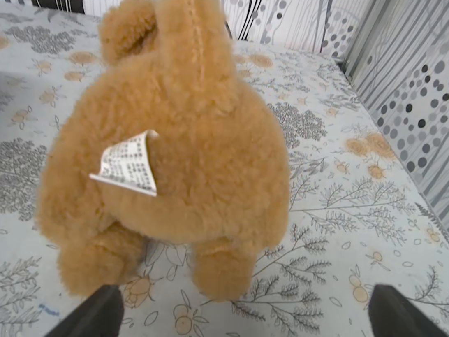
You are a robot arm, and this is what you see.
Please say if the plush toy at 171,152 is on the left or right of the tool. left
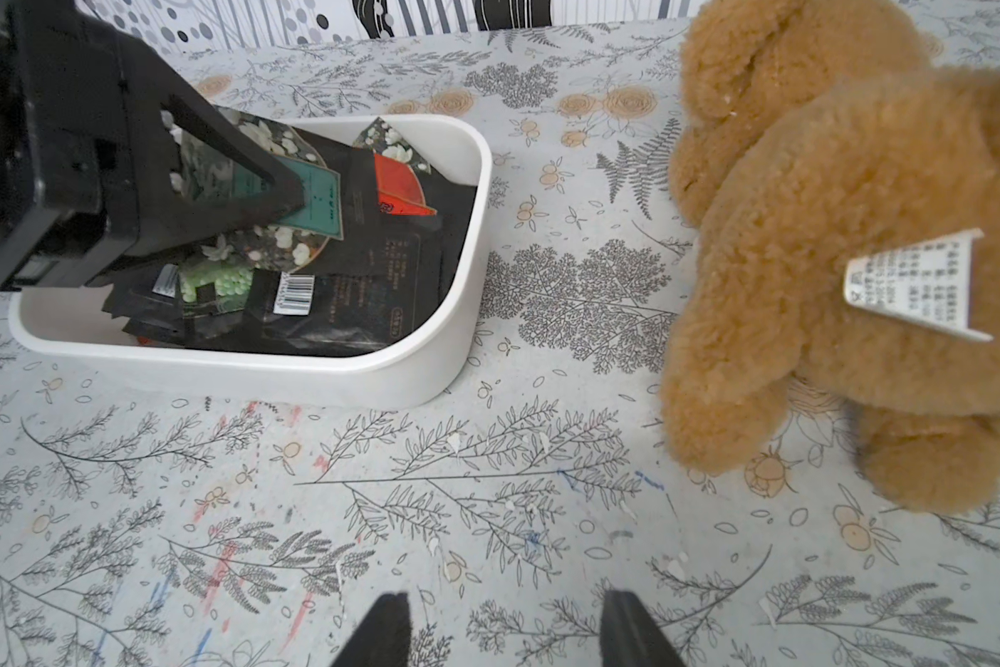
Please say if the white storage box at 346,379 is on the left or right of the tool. left
